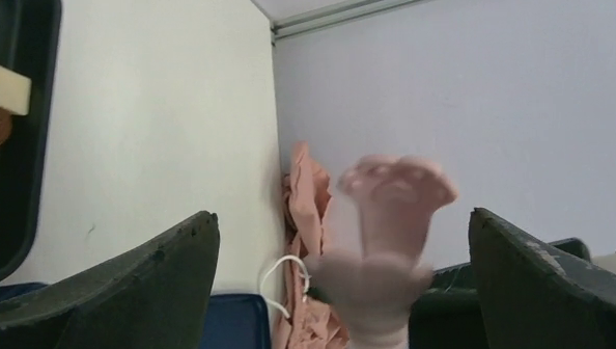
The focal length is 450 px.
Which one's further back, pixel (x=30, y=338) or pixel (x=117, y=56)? Pixel (x=117, y=56).
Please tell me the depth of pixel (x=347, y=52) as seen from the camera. About 823mm.
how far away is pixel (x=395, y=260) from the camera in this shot About 113mm.
